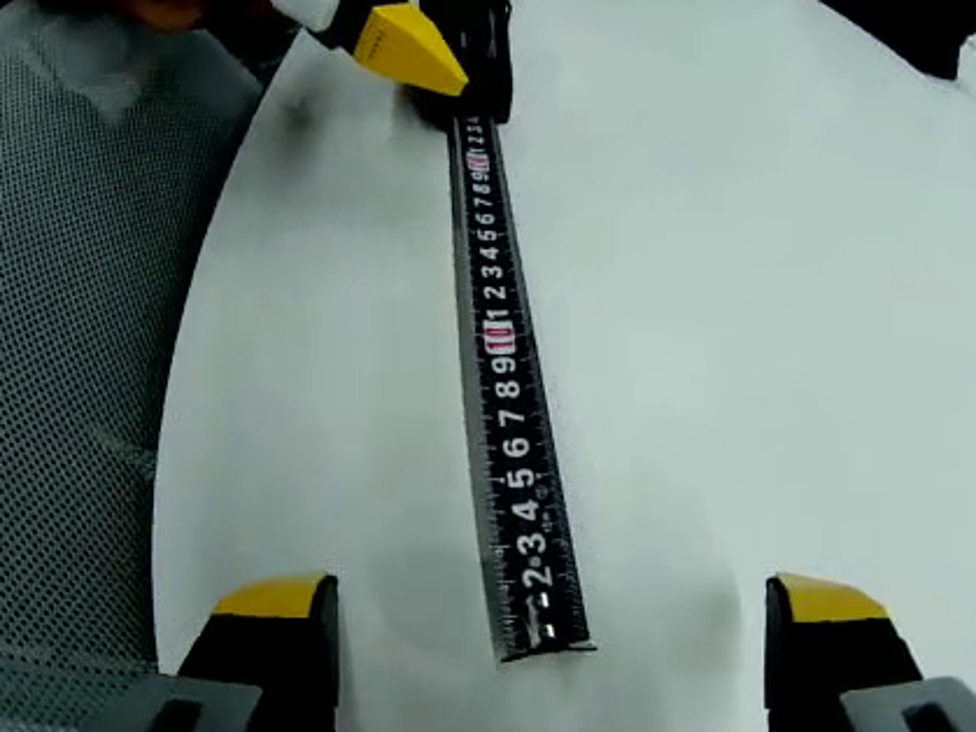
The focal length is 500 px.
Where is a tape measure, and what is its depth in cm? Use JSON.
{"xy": [529, 565], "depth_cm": 12.8}
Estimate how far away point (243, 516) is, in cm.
14.8
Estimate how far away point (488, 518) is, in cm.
13.9
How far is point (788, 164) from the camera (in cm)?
23.3
